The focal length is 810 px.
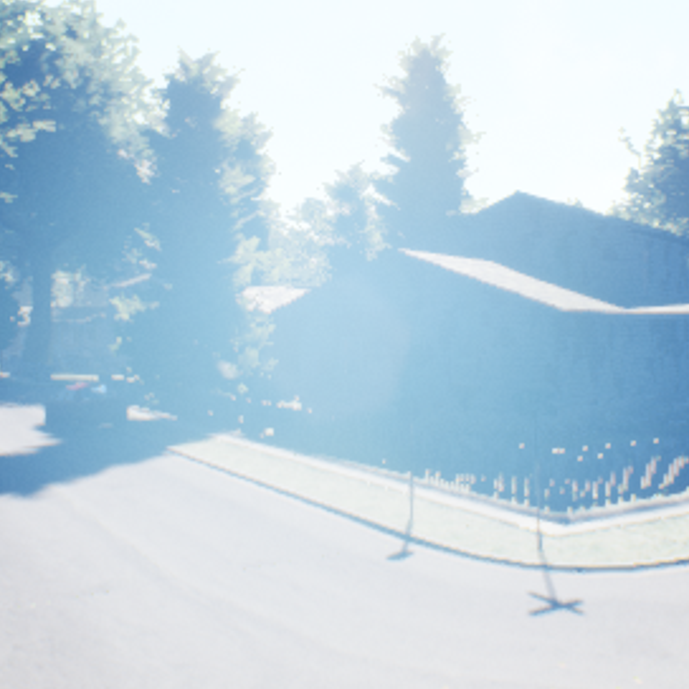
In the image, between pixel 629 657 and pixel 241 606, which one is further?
pixel 241 606

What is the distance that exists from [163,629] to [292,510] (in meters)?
7.07

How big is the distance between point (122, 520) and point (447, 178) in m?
43.0

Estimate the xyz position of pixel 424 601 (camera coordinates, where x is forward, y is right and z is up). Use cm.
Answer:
(1211, 113, -342)

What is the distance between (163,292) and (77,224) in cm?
2784

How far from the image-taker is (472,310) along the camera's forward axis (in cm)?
2833

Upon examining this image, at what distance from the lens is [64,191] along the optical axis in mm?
57129

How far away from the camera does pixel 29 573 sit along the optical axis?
44.6ft

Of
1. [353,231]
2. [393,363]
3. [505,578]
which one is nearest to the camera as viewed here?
[505,578]

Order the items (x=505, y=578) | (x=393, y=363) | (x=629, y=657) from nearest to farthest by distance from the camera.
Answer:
(x=629, y=657) → (x=505, y=578) → (x=393, y=363)

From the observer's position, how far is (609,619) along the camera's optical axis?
1137 cm

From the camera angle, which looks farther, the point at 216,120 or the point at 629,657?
the point at 216,120

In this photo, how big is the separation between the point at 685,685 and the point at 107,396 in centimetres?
2574

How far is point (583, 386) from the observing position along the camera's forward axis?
30.2 metres

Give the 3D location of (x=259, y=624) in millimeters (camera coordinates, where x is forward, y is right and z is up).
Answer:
(11264, -1065, -3431)

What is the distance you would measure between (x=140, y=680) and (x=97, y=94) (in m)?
59.9

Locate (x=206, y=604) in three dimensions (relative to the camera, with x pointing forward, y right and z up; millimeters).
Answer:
(12082, -1878, -3418)

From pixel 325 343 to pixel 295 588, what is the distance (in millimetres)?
20122

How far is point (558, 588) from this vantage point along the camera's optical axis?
12.6 m

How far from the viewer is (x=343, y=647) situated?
1049cm

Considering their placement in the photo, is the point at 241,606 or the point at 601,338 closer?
the point at 241,606

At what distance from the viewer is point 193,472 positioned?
74.7 feet

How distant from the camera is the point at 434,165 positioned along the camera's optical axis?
5651 centimetres
